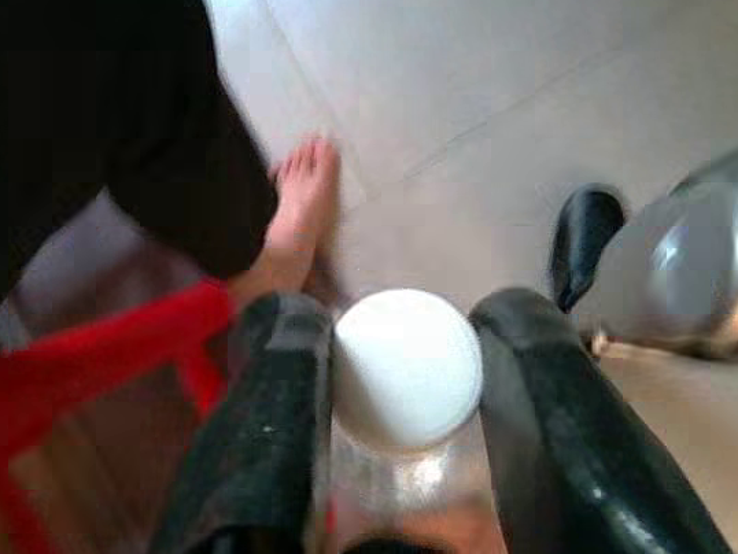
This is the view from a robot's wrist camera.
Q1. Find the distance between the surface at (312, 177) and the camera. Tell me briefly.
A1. The distance from the camera to the surface at (312, 177) is 26.3 inches.

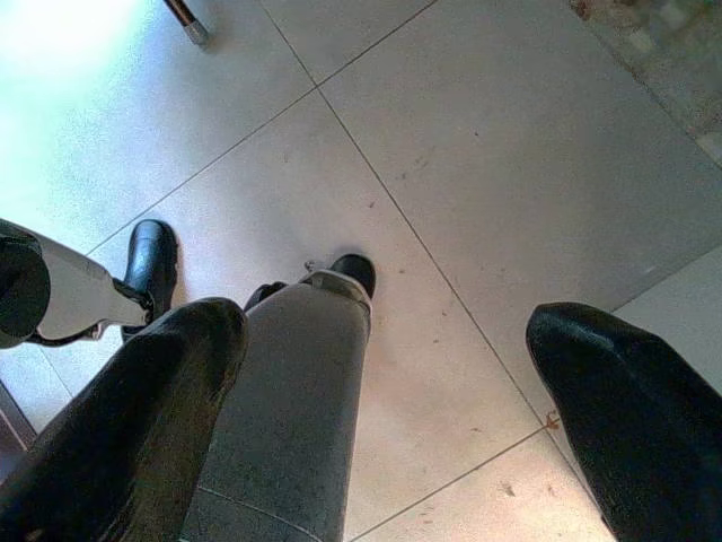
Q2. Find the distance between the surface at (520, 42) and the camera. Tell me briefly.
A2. The distance from the camera to the surface at (520, 42) is 23.2 inches.

